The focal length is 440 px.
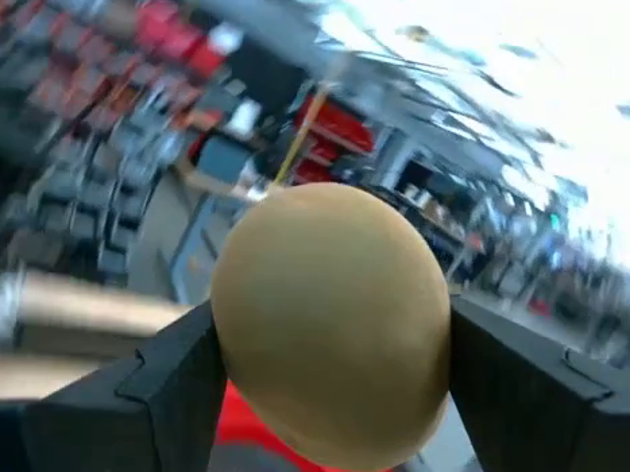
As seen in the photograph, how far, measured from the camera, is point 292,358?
8.4cm

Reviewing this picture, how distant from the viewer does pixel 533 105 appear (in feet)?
15.523

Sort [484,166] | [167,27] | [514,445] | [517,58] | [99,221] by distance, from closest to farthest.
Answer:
[514,445], [167,27], [99,221], [517,58], [484,166]

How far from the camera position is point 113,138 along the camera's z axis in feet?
6.526

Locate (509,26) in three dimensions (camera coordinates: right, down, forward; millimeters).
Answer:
(1784, -1938, 4089)

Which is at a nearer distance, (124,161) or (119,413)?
(119,413)

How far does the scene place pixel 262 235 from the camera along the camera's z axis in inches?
3.42

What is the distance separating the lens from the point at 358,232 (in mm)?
86

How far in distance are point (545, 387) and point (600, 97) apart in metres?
4.892

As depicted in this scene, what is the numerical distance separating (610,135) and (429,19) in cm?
213.0

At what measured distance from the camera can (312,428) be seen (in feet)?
0.292

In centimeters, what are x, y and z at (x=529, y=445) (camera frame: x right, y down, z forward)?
(3.4, 3.3, 7.1)

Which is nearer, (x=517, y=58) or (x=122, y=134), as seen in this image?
(x=122, y=134)

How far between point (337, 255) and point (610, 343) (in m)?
5.854

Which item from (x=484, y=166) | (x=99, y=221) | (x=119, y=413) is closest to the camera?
(x=119, y=413)

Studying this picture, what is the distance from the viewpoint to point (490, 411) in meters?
0.081

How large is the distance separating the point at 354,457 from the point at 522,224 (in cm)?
639.4

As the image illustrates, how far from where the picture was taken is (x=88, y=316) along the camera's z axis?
2.072 feet

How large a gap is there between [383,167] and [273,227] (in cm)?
571.6

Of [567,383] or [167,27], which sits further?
[167,27]

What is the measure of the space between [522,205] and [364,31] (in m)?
2.975

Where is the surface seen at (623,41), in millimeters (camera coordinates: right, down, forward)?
(2394, -1517, 3494)

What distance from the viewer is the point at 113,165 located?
6.762 feet
